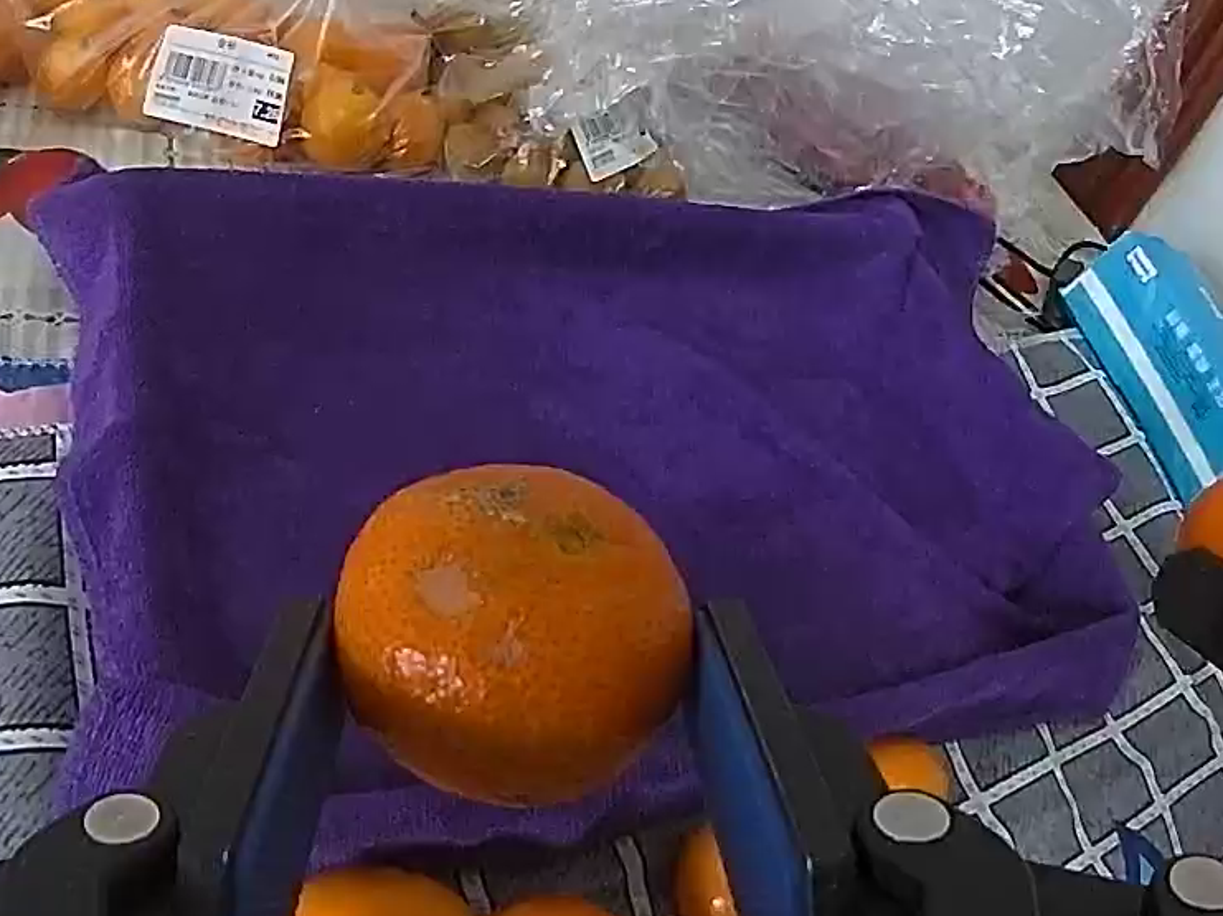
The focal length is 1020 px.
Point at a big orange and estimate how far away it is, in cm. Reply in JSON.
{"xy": [515, 639], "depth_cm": 10.2}
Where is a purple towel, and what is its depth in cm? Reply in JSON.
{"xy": [781, 387], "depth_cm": 38.2}
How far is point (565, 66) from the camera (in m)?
0.387
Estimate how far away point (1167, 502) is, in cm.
40.4
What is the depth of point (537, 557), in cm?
10.8
